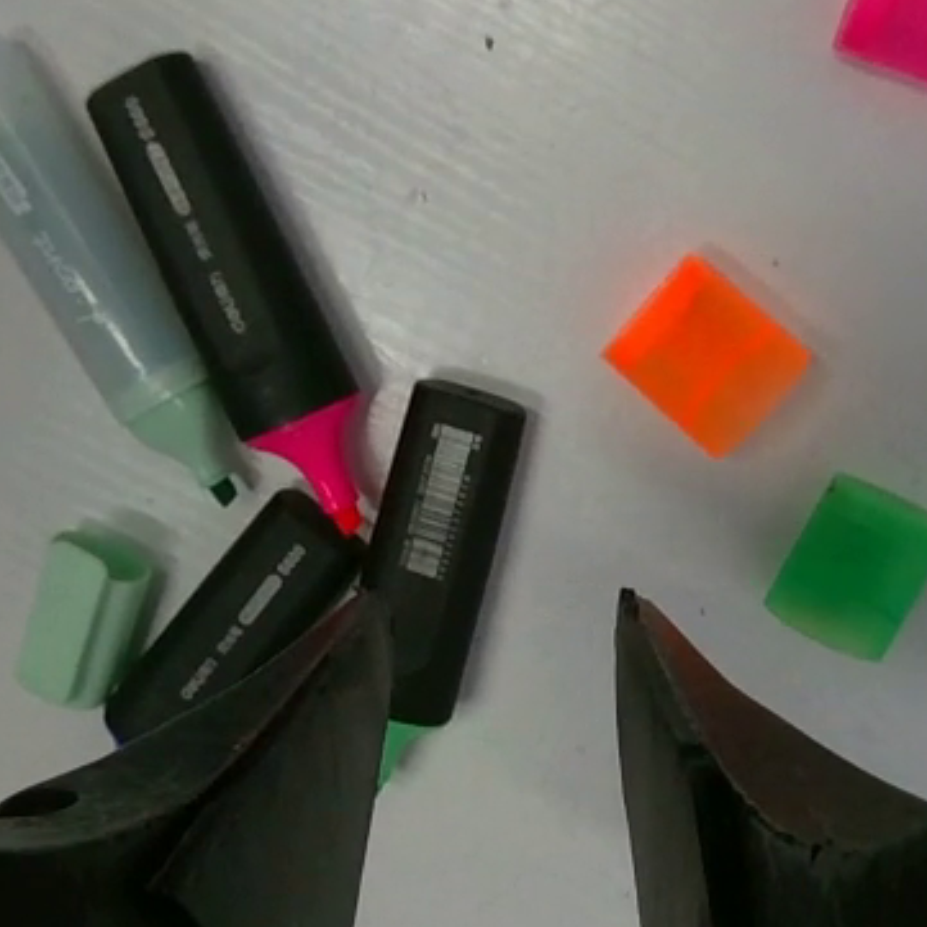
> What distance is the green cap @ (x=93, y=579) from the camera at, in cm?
roughly 22.1 cm
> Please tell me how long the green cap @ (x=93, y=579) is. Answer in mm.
roughly 41 mm
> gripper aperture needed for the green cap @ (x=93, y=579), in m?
roughly 0.023 m
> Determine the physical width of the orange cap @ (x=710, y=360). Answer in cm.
roughly 3.1 cm
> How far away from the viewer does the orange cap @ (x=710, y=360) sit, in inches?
roughly 7.5 in
